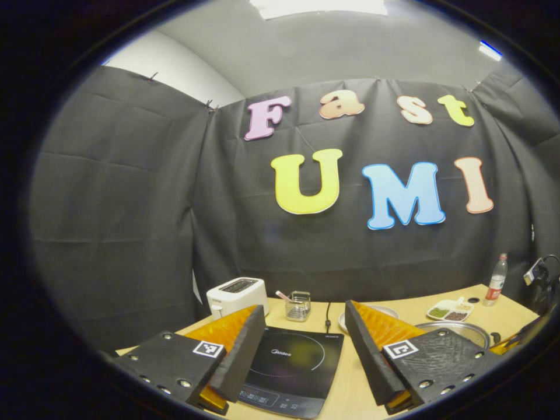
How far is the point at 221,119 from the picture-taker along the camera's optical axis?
3.987 ft

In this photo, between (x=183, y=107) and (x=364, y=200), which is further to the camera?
(x=183, y=107)

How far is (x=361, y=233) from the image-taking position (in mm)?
750

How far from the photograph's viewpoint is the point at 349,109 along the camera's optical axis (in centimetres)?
86.5

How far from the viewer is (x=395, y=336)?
70 mm

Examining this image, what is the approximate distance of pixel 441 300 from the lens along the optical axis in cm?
45.9

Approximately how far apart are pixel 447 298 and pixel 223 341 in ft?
2.871

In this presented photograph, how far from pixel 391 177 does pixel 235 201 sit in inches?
31.22

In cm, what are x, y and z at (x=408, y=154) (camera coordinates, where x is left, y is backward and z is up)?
(-60.8, -70.7, 31.1)

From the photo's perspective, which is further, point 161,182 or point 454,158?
point 161,182

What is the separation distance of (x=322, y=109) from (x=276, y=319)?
122.4 cm

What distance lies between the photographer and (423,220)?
637 mm

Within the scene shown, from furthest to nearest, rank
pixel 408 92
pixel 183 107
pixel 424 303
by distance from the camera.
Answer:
1. pixel 183 107
2. pixel 408 92
3. pixel 424 303

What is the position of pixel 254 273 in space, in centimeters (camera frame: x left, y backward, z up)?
(14.1, -90.2, -36.9)

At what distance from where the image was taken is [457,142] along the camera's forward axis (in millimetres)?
591

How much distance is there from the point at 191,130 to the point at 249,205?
2.654ft

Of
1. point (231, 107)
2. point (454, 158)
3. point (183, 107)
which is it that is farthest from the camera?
point (231, 107)

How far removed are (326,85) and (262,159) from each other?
0.765m

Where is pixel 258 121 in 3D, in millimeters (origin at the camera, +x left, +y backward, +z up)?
(155, -1075, 641)

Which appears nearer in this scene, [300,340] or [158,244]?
[300,340]

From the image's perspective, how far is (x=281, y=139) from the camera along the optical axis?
0.969 metres

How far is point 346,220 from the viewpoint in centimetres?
78.2

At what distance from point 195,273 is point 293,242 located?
0.668 metres
